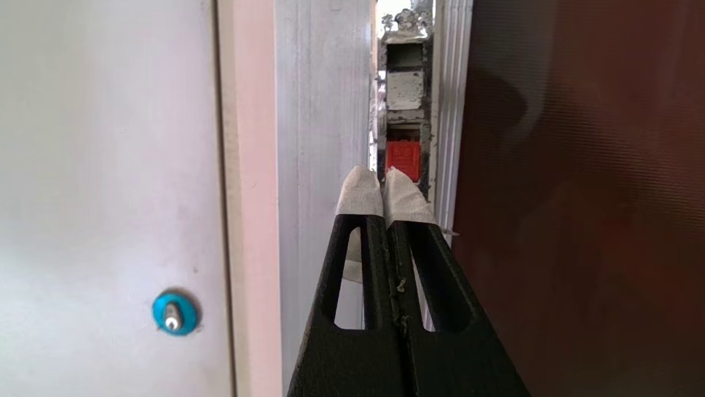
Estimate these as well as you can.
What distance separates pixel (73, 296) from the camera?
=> 0.313 metres
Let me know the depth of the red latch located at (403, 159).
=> 0.150 metres
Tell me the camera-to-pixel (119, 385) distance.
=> 0.328 metres
